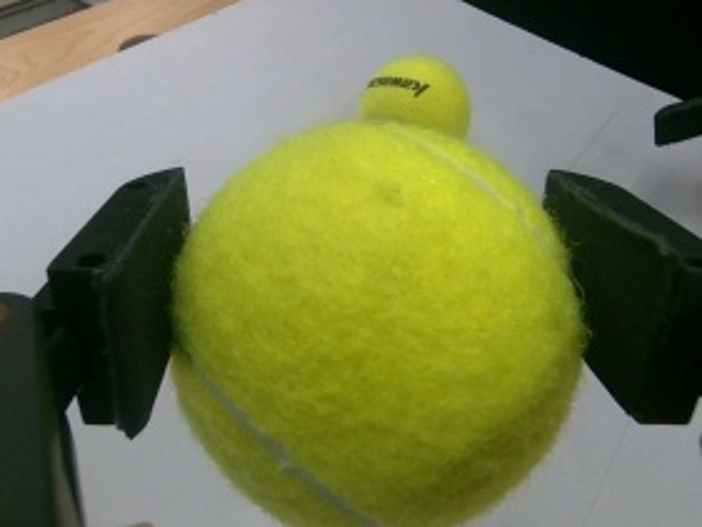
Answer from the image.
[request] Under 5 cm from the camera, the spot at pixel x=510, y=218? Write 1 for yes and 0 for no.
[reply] 0
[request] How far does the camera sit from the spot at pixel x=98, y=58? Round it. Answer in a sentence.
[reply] The spot at pixel x=98, y=58 sits about 41 cm away.
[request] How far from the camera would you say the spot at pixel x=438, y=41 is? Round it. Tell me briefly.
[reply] Maybe 46 cm.
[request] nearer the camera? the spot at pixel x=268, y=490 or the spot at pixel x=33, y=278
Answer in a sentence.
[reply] I'd say the spot at pixel x=268, y=490.
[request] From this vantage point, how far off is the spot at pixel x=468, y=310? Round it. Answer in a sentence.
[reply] It's 8 cm away.
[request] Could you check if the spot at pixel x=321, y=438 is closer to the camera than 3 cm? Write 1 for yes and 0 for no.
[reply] 0
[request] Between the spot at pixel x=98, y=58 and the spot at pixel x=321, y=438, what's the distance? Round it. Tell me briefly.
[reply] Close to 43 cm.
